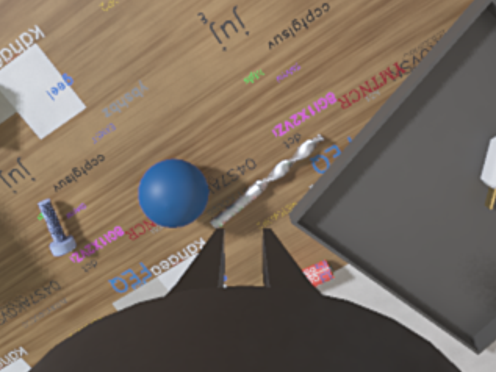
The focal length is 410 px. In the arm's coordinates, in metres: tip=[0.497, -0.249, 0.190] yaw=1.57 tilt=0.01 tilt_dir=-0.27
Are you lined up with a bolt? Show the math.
Bolt: pixel (57, 228)
Going straight down, the gripper lands at: (243, 149)
Offset right in the picture ≈ -0.124 m
Offset up in the picture ≈ -0.052 m
Picture right, in the arm's axes = (cos(yaw), sin(yaw)) = (cos(1.57), sin(1.57)) = (0.001, 1.000)
Picture up, in the arm's axes = (-sin(yaw), cos(yaw)) = (-1.000, 0.001)
Move = offset right × picture right + offset up × picture up = -0.124 × (0.001, 1.000) + (-0.052) × (-1.000, 0.001) = (0.052, -0.124) m
Goal = tip + move = (0.497, -0.249) + (0.052, -0.124) = (0.549, -0.373) m
Distance to move = √(0.052² + (-0.124)²) = 0.134 m
Lined up (within 0.02 m)? 0.134 ≥ 0.02, so no
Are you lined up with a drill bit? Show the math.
Drill bit: pixel (263, 183)
Going straight down, the gripper lands at: (243, 149)
Offset right in the picture ≈ 0.013 m
Offset up in the picture ≈ -0.021 m
Picture right, in the arm's axes = (cos(yaw), sin(yaw)) = (cos(1.57), sin(1.57)) = (0.001, 1.000)
Picture up, in the arm's axes = (-sin(yaw), cos(yaw)) = (-1.000, 0.001)
Move = offset right × picture right + offset up × picture up = 0.013 × (0.001, 1.000) + (-0.021) × (-1.000, 0.001) = (0.021, 0.013) m
Goal = tip + move = (0.497, -0.249) + (0.021, 0.013) = (0.518, -0.236) m
Distance to move = √(0.021² + 0.013²) = 0.025 m
Lined up (within 0.02 m)? 0.025 ≥ 0.02, so no
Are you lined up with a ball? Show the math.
Ball: pixel (172, 193)
Going straight down, the gripper lands at: (243, 149)
Offset right in the picture ≈ -0.040 m
Offset up in the picture ≈ -0.013 m
Picture right, in the arm's axes = (cos(yaw), sin(yaw)) = (cos(1.57), sin(1.57)) = (0.001, 1.000)
Picture up, in the arm's axes = (-sin(yaw), cos(yaw)) = (-1.000, 0.001)
Move = offset right × picture right + offset up × picture up = -0.040 × (0.001, 1.000) + (-0.013) × (-1.000, 0.001) = (0.013, -0.040) m
Goal = tip + move = (0.497, -0.249) + (0.013, -0.040) = (0.510, -0.289) m
Distance to move = √(0.013² + (-0.040)²) = 0.042 m
Lined up (within 0.02 m)? 0.042 ≥ 0.02, so no
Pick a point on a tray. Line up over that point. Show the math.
Tray: pixel (440, 191)
Going straight down, the gripper lands at: (243, 149)
Offset right in the picture ≈ 0.133 m
Offset up in the picture ≈ -0.029 m
Picture right, in the arm's axes = (cos(yaw), sin(yaw)) = (cos(1.57), sin(1.57)) = (0.001, 1.000)
Picture up, in the arm's axes = (-sin(yaw), cos(yaw)) = (-1.000, 0.001)
Move = offset right × picture right + offset up × picture up = 0.133 × (0.001, 1.000) + (-0.029) × (-1.000, 0.001) = (0.029, 0.133) m
Goal = tip + move = (0.497, -0.249) + (0.029, 0.133) = (0.526, -0.116) m
Distance to move = √(0.029² + 0.133²) = 0.136 m
Lined up already (within 0.02 m)? 0.136 ≥ 0.02, so no
